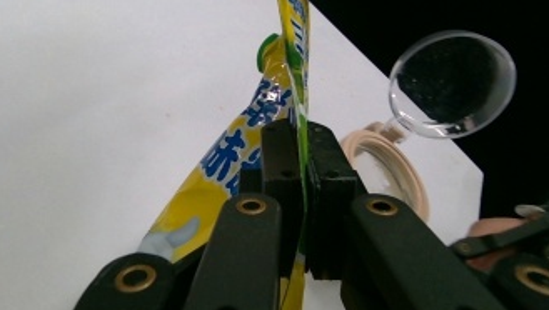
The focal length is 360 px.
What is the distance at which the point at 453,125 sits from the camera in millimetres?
271

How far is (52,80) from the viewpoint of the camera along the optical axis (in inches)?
9.82

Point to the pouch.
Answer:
(287,70)

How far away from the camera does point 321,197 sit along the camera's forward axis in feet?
0.266

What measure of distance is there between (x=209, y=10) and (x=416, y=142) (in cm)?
31.8

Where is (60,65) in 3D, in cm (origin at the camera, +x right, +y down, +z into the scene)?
(-16.0, -6.7, 25.8)

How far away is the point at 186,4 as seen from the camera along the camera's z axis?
37.9 centimetres

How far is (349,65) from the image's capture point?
0.510m

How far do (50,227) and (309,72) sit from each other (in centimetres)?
33.0

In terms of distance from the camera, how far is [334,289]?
0.295 m

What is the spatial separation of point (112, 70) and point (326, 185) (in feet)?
0.845

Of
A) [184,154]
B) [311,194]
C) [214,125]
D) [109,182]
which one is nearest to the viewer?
[311,194]

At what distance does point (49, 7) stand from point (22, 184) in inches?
6.30

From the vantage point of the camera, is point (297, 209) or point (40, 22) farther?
point (40, 22)

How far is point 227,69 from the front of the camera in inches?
14.25

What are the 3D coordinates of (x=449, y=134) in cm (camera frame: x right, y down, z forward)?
(12.8, -1.6, 27.1)

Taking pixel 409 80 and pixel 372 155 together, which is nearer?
pixel 409 80

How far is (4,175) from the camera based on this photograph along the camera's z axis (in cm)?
20.2
